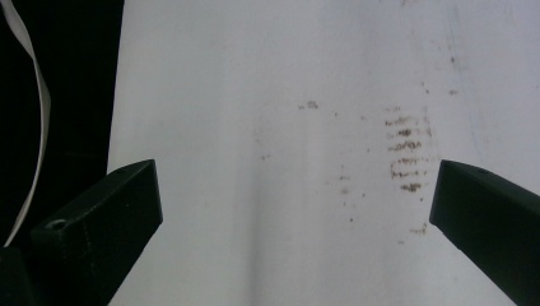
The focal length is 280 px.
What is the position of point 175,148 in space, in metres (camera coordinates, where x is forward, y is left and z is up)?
(0.218, 0.074, 0.003)

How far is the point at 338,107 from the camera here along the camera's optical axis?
0.232 meters

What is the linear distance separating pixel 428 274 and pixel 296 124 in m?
0.152

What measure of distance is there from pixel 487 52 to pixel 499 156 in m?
0.096

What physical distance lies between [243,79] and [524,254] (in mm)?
205

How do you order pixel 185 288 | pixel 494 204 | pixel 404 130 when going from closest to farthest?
pixel 494 204 → pixel 185 288 → pixel 404 130

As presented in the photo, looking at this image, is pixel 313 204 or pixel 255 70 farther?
pixel 255 70

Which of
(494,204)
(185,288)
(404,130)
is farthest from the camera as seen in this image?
(404,130)

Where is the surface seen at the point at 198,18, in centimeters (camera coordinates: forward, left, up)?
(24.3, 6.3, 11.8)

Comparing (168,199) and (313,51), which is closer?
(168,199)

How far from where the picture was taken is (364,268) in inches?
8.09

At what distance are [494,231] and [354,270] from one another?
0.148m

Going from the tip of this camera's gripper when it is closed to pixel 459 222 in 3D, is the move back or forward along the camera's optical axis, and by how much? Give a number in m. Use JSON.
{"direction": "back", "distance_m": 0.028}

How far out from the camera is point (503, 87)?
0.799 feet

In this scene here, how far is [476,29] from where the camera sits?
10.03 inches

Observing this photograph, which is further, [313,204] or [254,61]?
[254,61]

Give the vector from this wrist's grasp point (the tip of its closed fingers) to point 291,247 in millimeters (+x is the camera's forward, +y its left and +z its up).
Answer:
(94, -7, -64)

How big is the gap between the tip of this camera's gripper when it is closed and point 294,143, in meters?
0.112

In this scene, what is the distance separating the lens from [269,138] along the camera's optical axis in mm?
223

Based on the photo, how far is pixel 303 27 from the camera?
24.6cm

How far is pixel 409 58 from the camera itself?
0.804 ft

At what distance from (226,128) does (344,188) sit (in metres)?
0.105

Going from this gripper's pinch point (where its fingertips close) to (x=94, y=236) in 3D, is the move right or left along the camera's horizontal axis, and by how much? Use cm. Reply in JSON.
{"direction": "left", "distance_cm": 4.8}

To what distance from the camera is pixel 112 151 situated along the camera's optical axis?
215 mm

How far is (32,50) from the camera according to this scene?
310 millimetres

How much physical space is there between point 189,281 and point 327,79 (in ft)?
0.630

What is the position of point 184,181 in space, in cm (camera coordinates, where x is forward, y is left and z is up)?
(21.2, 6.6, -2.2)
